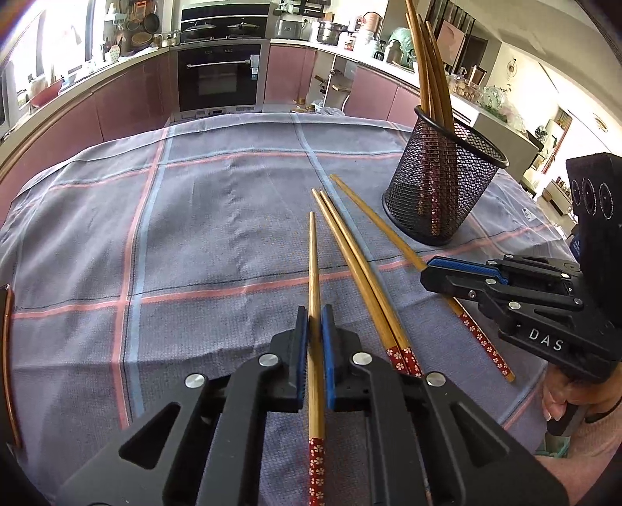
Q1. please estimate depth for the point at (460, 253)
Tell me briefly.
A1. Maybe 19.5 centimetres.

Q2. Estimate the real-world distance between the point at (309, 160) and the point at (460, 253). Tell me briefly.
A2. Around 17.9 centimetres, point to point.

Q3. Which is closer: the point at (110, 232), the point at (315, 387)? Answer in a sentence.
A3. The closer one is the point at (315, 387).

